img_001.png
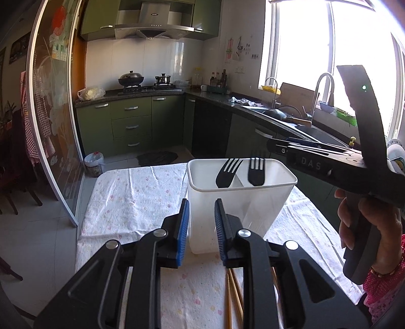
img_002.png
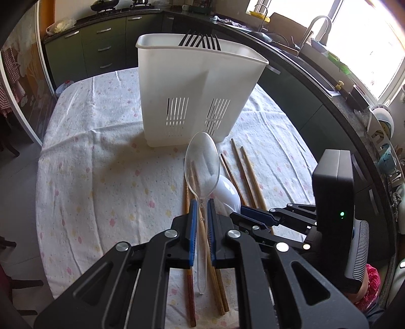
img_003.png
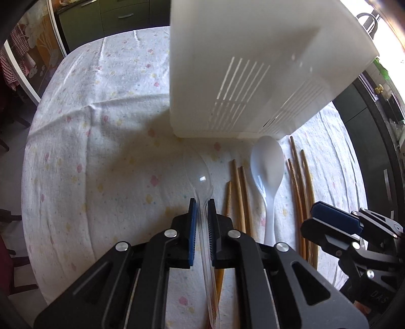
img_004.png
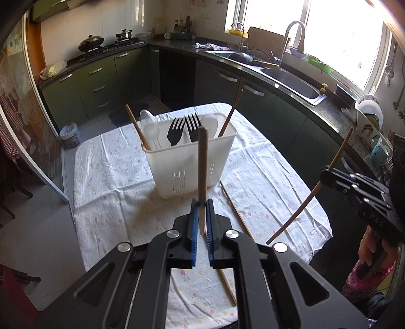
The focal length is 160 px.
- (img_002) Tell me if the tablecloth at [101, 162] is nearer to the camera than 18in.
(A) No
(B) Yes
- (B)
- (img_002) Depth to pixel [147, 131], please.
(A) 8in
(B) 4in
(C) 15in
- (A)
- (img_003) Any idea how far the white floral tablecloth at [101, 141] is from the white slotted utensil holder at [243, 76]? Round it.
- 6in
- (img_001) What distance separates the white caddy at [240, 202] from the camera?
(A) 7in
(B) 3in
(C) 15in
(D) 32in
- (A)
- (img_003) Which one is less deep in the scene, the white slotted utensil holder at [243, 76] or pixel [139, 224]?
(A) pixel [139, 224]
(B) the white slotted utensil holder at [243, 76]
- (B)
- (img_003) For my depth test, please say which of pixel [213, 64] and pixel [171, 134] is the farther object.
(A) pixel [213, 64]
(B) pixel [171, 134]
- (B)
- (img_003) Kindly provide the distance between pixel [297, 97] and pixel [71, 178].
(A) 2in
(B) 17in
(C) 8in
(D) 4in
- (C)
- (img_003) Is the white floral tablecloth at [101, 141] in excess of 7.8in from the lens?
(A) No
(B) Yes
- (A)
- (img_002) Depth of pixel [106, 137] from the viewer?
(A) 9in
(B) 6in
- (A)
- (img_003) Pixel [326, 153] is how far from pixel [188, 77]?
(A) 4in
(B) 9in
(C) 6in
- (B)
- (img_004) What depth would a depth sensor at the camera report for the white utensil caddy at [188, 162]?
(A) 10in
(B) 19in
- (A)
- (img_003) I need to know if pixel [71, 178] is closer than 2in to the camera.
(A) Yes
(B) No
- (B)
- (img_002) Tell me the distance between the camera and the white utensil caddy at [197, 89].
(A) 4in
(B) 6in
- (B)
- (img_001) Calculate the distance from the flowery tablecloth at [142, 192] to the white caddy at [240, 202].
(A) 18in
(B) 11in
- (B)
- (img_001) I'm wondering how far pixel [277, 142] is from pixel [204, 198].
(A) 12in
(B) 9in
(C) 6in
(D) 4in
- (D)
